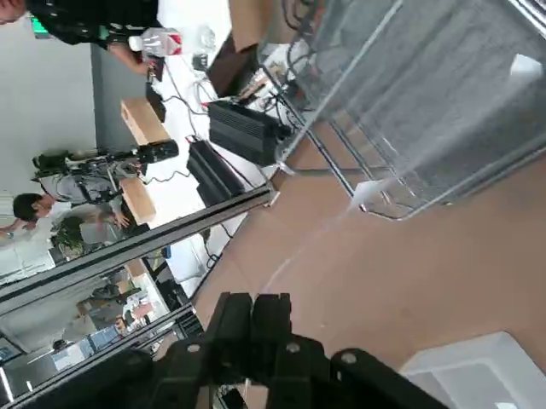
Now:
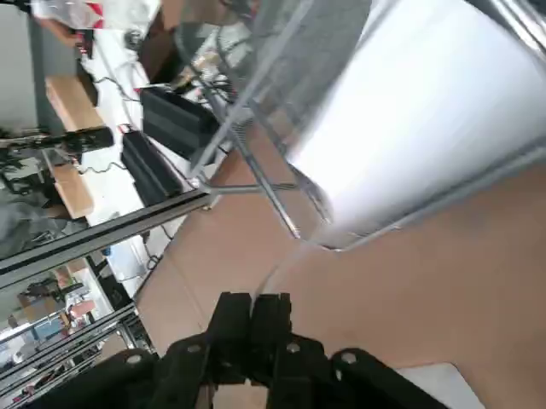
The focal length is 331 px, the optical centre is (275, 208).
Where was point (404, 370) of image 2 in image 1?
[456, 344]
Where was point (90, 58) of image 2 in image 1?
[160, 81]
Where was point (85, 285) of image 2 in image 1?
[143, 289]
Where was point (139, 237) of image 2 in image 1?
[200, 237]
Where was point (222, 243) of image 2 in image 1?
[281, 236]
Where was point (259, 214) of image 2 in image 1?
[317, 206]
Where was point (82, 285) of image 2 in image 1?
[140, 289]
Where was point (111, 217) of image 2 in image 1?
[173, 220]
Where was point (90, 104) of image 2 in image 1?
[158, 120]
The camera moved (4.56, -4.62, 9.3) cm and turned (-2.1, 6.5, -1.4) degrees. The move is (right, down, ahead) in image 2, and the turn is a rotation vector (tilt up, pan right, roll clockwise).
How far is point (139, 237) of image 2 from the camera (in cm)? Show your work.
Same point in image 1: (200, 237)
Lens distortion: small
With the camera's turn undone = (200, 237) rotated by (2.1, -6.5, 1.4) degrees = (159, 223)
Parallax in x = 159 - 139 = 20 px
Pixels from centre = 159 - 275 = -116 px
Depth = (focal length × move right - pixels from centre × move ahead) / parallax = (331 × 4.56 - (-116) × 9.3) / 20 = (1509.36 - (-1078.8)) / 20 = 2588.16 / 20 = 129.4 cm
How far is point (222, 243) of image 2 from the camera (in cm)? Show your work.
Same point in image 1: (281, 236)
Lens distortion: small
With the camera's turn undone = (281, 236) rotated by (2.1, -6.5, 1.4) degrees = (243, 224)
Parallax in x = 243 - 222 = 21 px
Pixels from centre = 243 - 275 = -32 px
Depth = (focal length × move right - pixels from centre × move ahead) / parallax = (331 × 4.56 - (-32) × 9.3) / 21 = (1509.36 - (-297.6)) / 21 = 1806.96 / 21 = 86.0 cm
